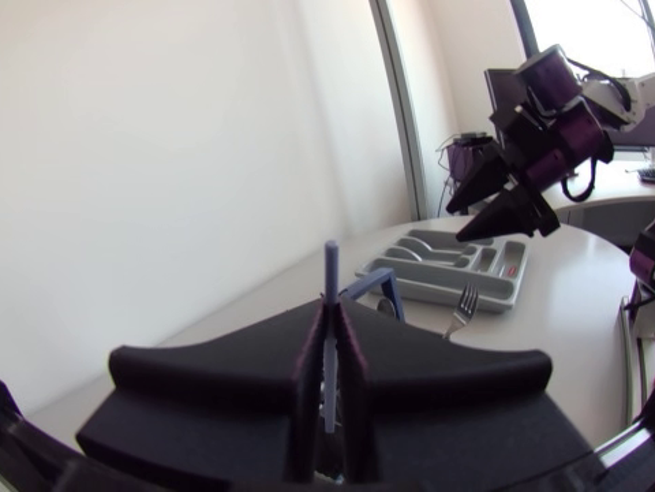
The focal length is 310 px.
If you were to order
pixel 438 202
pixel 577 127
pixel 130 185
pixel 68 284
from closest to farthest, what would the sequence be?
pixel 577 127, pixel 68 284, pixel 130 185, pixel 438 202

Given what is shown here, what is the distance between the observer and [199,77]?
2.248 feet

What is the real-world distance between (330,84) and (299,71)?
0.524ft

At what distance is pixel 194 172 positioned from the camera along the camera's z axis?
2.362ft

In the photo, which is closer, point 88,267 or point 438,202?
point 88,267

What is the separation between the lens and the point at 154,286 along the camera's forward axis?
66.5cm

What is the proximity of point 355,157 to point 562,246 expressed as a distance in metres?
0.82

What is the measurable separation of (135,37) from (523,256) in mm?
1074

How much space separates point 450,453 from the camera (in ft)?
0.10

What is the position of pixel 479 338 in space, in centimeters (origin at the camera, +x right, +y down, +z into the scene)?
(26.0, 16.2, 47.1)

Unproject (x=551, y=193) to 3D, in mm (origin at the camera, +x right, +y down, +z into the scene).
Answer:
(939, -201, 1034)

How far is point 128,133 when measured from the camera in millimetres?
575

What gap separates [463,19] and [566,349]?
231.7cm

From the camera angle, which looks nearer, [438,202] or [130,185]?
[130,185]

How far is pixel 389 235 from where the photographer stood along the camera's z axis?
103.9 centimetres

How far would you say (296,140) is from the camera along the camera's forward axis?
3.152ft

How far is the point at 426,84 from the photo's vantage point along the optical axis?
165.4cm

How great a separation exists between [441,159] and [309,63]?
0.95 metres

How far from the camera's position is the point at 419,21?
1627mm

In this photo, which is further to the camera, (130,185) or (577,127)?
(130,185)

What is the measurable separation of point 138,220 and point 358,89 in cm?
99.2

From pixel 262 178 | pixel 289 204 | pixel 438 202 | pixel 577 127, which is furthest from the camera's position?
pixel 438 202

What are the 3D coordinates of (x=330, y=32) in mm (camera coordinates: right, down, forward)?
(12, -850, 1025)
